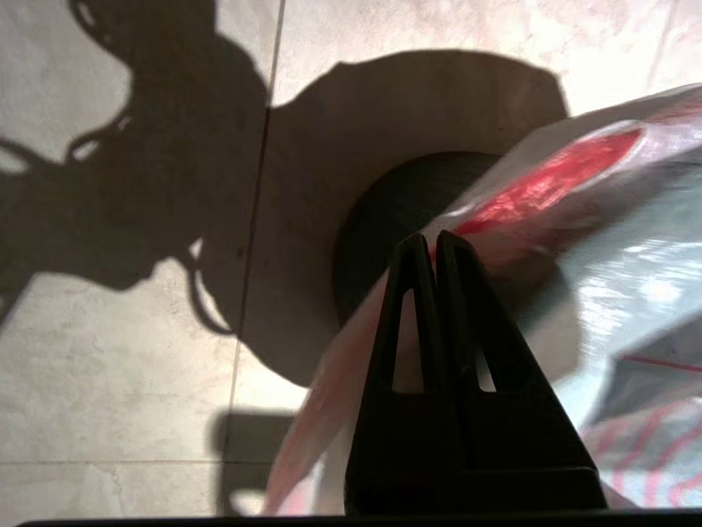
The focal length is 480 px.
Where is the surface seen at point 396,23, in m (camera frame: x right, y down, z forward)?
(0.033, -0.171, 0.338)

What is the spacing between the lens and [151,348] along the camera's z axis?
0.39m

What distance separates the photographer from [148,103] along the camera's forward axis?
0.33m

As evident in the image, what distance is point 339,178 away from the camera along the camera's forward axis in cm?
37.1

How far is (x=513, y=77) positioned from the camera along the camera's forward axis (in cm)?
36.3

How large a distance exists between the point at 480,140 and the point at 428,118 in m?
0.05

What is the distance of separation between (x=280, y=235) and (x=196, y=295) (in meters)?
0.08

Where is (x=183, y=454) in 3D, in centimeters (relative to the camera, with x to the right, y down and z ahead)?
(-14.7, 16.8, 42.6)

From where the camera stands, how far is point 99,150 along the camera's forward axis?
0.34 m

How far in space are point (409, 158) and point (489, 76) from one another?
0.09 metres

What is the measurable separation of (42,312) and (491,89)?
0.38m

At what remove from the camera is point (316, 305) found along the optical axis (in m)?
0.40

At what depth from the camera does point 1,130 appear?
327mm

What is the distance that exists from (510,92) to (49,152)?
336 millimetres

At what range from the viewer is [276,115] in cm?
34.8

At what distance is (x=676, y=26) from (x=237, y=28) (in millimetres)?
349

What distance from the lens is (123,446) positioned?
0.41 m

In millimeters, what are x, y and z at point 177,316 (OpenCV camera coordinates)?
(-136, 42, 387)

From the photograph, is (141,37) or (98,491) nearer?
(141,37)
